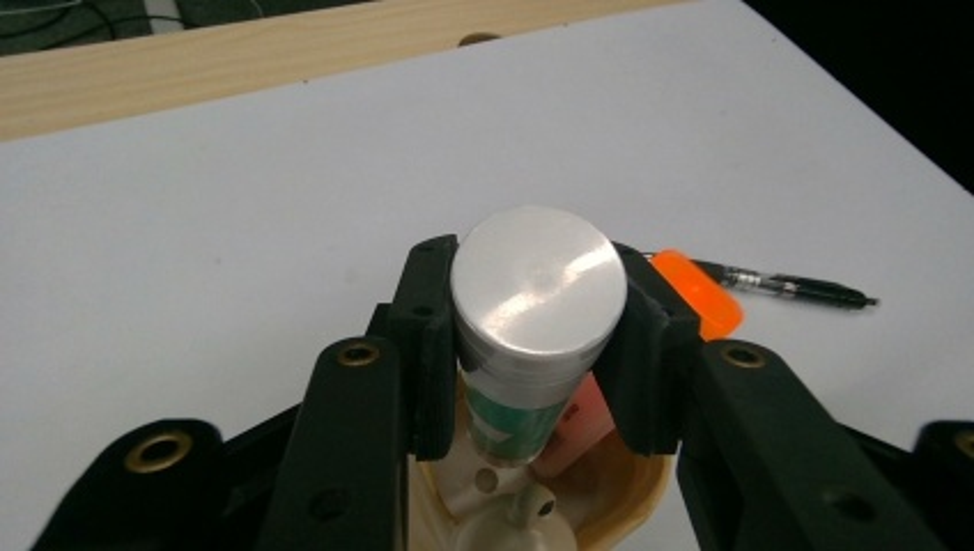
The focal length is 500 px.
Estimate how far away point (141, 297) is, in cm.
22.4
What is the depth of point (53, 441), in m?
0.191
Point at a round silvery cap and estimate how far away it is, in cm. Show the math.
Location: (538, 274)
Edge pixels: (453, 295), (623, 295)
Span in the image = 623 − 453 = 170 px
Physical span ≈ 3.0 cm
Distance from the camera = focal length × physical span ÷ span in the image = 500 × 3.0 ÷ 170 = 8.8 cm
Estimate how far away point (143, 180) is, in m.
0.255
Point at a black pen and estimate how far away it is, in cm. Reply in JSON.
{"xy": [795, 288], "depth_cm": 27.7}
